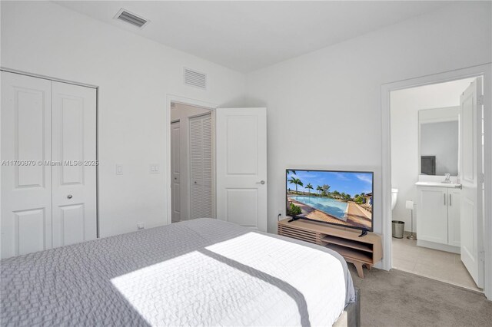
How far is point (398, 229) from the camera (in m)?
3.881
